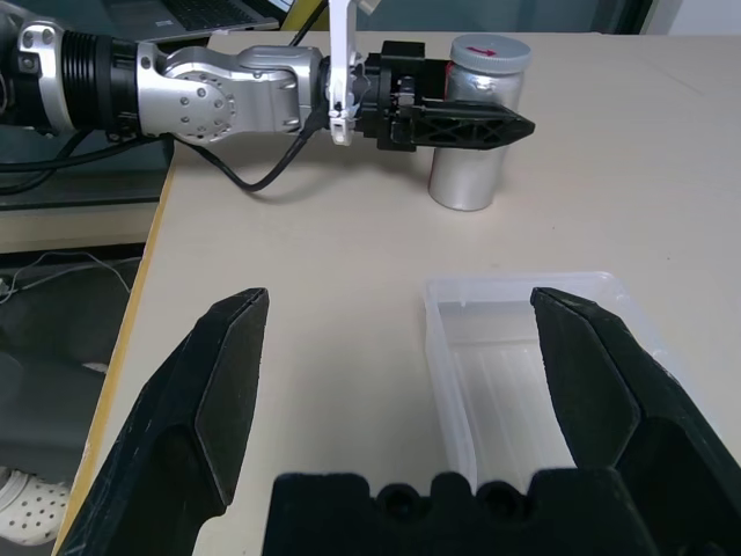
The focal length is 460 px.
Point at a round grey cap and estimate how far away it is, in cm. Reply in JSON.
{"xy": [484, 52], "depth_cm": 28.8}
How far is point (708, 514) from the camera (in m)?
0.07
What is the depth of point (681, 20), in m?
1.41
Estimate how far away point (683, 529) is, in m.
0.07
